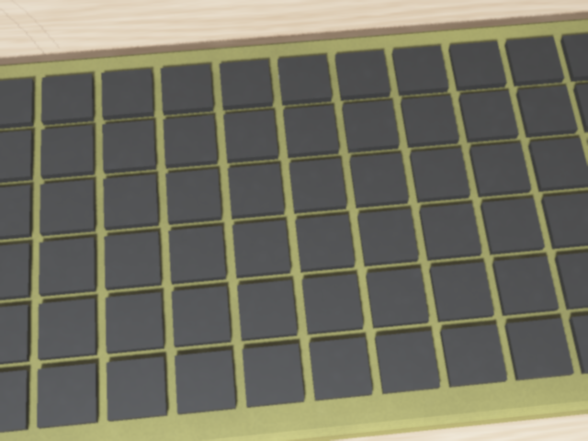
1. The spot at x=107, y=357 — depth in cm? Roughly is fine. Digits only.
24
2. The spot at x=334, y=146 — depth in cm? Roughly is fine. Digits only.
26
3. What's the distance between the spot at x=422, y=221 and the spot at x=334, y=146 in cm? Roughly is fine. Digits only.
4
4. How far are the spot at x=207, y=424 and the spot at x=460, y=328 from each other in cm? Roughly is fine. Digits only.
8
5. I want to know how far the spot at x=107, y=357 is from the spot at x=17, y=268. In cm, please. Roughly is fine. Digits only.
4
6. Guess how far the spot at x=17, y=268 is from the lens. In cm, please. Roughly is fine. Digits only.
25
7. does the spot at x=422, y=221 exceed 60 cm in distance from the camera
nope
